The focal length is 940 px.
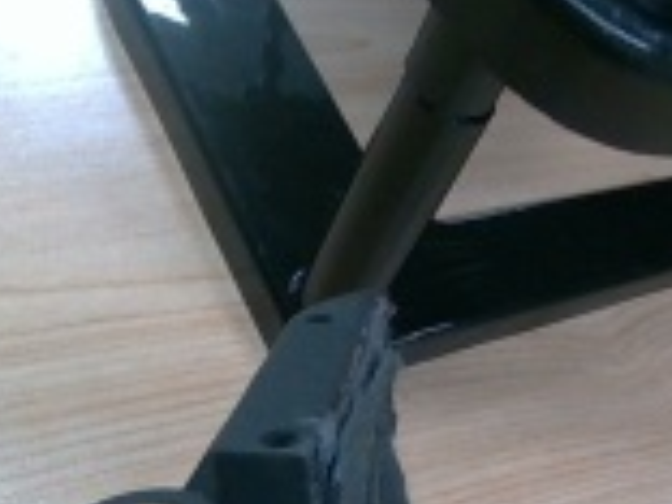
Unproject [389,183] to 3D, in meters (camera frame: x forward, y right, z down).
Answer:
(0.162, 0.010, -0.011)

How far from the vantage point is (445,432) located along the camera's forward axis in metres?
0.202

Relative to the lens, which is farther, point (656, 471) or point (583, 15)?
point (656, 471)

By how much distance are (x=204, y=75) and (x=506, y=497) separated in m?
0.118

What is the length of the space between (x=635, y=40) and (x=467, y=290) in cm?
9.6

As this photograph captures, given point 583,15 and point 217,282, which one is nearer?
point 583,15

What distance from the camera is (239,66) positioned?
9.21 inches

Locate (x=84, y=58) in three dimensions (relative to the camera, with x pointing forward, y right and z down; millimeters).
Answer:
(235, -56, -44)

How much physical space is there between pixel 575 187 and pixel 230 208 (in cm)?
10.5

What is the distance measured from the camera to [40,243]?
20.2 centimetres

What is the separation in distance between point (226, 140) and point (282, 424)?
14.6 cm

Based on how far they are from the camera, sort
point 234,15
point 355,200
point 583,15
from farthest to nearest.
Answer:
point 234,15
point 355,200
point 583,15

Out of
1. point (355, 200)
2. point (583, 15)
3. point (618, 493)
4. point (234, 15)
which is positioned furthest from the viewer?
point (234, 15)

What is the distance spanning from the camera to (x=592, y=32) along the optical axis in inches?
4.96

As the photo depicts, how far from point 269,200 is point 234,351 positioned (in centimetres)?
3.5

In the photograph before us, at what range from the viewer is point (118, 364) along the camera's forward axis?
0.623 feet

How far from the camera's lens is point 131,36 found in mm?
238

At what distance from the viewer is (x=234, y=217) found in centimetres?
20.9

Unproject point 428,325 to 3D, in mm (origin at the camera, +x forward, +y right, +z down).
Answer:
(206, 21, 16)

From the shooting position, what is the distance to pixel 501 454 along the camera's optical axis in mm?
203

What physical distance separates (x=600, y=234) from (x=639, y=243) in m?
0.012

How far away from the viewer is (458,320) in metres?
0.210
